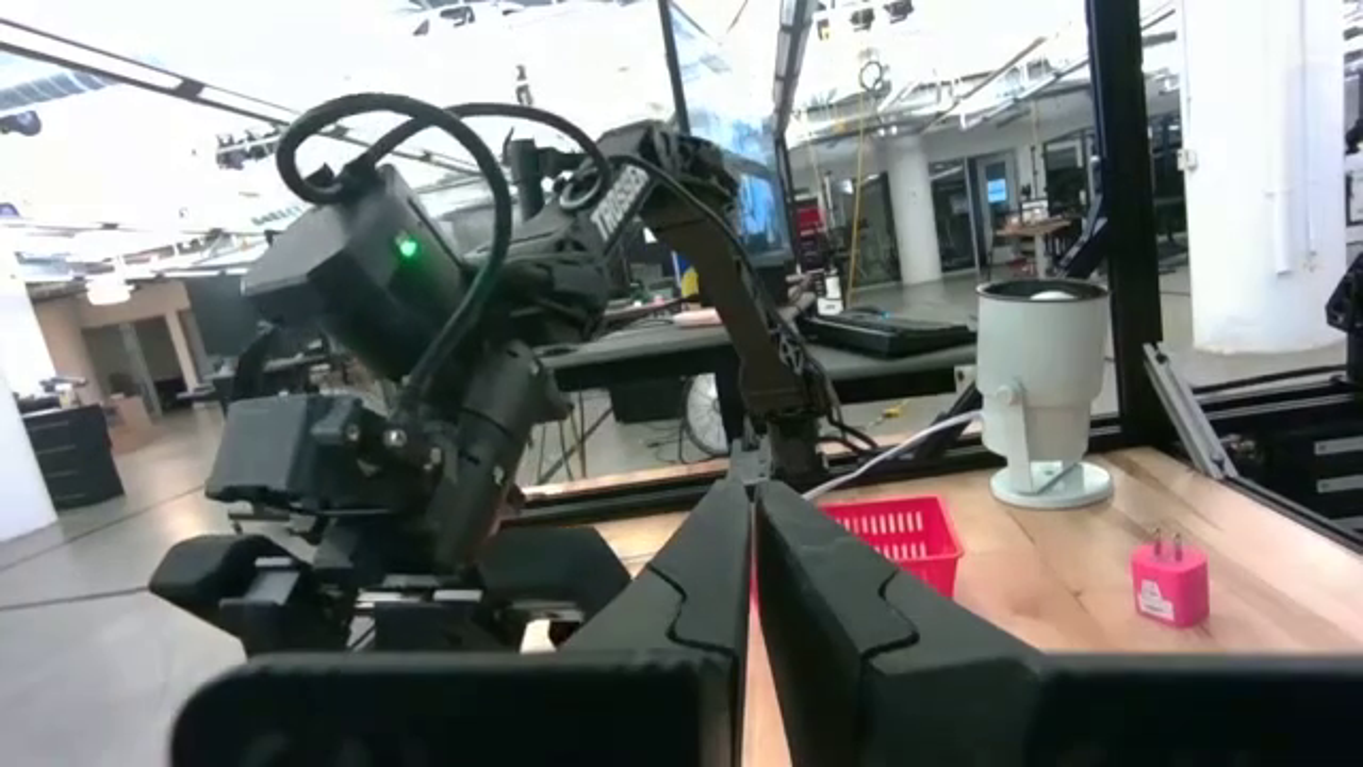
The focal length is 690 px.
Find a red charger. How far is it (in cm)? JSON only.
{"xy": [1172, 582], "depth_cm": 43.5}
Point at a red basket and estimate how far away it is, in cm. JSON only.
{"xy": [906, 529], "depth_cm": 58.4}
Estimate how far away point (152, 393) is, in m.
4.35
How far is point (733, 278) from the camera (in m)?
0.62
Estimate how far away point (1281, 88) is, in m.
2.68
